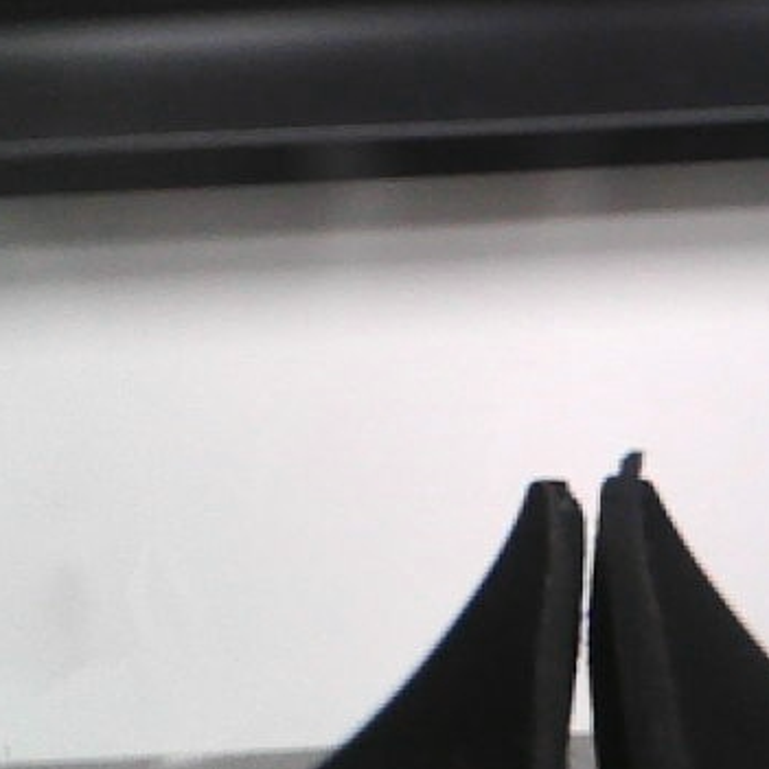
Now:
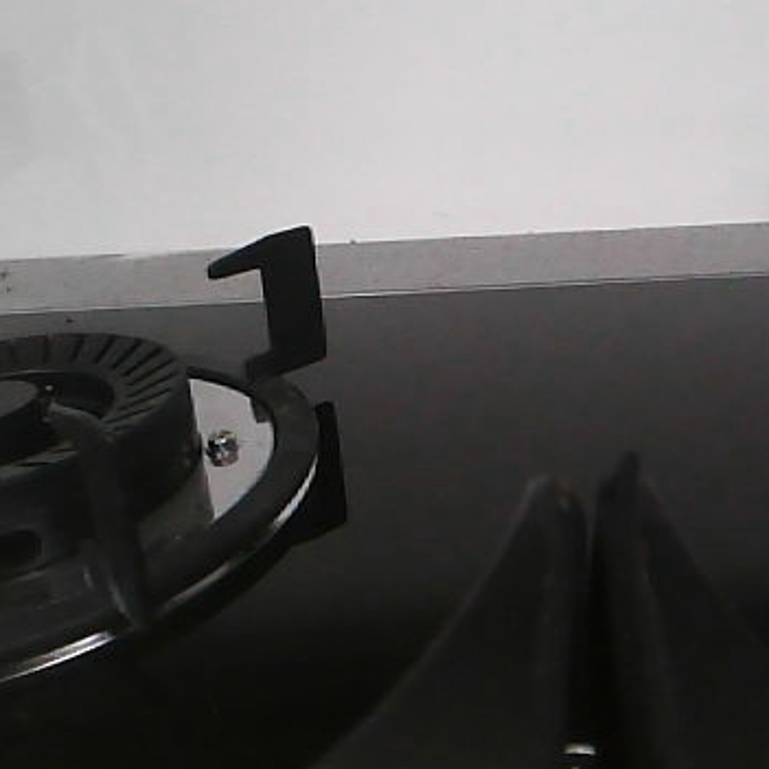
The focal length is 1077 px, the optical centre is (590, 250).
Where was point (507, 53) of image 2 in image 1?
hidden
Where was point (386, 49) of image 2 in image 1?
[425, 558]
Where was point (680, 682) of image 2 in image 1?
on the gripper
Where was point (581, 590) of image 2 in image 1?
on the gripper
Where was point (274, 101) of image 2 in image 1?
[318, 608]
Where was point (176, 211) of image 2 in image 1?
[216, 714]
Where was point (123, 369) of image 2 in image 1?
out of view
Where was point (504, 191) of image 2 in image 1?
hidden
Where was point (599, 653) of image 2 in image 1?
on the gripper
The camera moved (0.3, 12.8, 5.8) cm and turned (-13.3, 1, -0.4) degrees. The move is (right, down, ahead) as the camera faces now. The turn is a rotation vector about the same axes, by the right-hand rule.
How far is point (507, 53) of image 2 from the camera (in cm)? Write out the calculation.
Same point in image 1: hidden, so can't triangulate
Estimated depth ≈ 54.6 cm
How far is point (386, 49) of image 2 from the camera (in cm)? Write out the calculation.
Same point in image 1: (425, 558)
Lens distortion: small
With the camera's turn undone = (425, 558) rotated by (13.3, -1, 0.4) degrees = (411, 299)
Parallax in y = 299 - 49 = 250 px
Pixels from centre = 299 - 250 = 49 px
Depth = (focal length × move down - pixels from centre × move ahead) / parallax = (1077 × 12.8 - 49 × 5.8) / 250 = (13785.6 - 284.2) / 250 = 13501.4 / 250 = 54.0 cm
